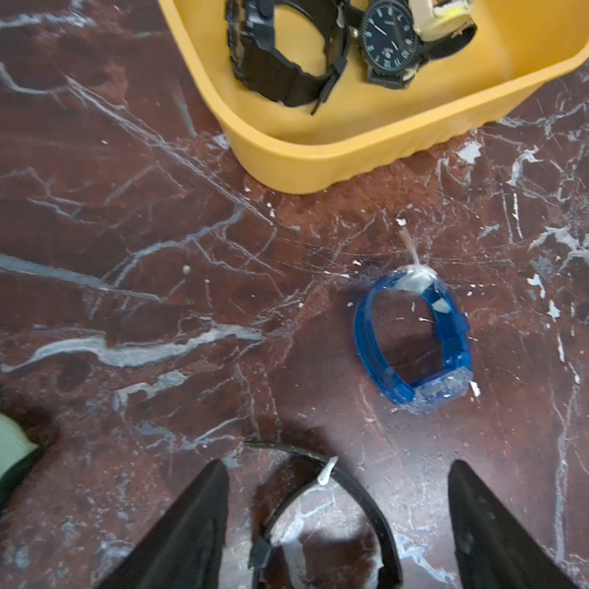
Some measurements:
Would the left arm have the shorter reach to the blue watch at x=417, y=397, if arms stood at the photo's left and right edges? No.
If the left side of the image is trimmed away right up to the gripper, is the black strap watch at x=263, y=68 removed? Yes.
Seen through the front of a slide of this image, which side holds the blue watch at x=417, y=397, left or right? Right.
